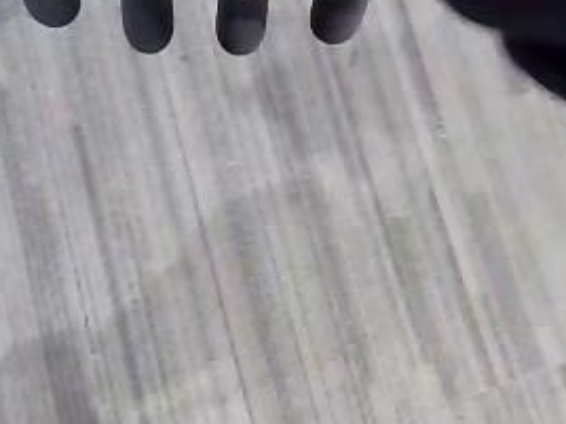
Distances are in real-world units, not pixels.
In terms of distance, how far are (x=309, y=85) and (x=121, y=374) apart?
32.4 cm

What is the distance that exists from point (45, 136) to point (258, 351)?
0.872 ft

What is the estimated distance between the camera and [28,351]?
0.521m

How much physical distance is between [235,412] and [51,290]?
7.42 inches

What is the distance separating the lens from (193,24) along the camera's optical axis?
61.3 centimetres

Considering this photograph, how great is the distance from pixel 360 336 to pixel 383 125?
20.8 cm

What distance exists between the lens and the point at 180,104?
1.960 ft

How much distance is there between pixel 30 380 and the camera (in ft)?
1.701

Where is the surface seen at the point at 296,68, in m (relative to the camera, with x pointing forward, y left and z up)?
(0.650, -0.013, 0.142)

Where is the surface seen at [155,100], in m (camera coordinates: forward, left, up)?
(0.588, 0.117, 0.102)

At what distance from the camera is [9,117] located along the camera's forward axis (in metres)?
0.537

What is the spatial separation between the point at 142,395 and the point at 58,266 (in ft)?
0.421

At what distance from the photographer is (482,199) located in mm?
707

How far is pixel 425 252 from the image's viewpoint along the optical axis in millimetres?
671

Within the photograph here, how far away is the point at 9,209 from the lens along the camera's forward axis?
20.77 inches

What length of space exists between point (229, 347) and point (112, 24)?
1.016 ft

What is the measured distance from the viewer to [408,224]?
2.195 ft

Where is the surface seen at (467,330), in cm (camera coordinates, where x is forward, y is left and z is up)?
(67.5, -17.3, -11.2)
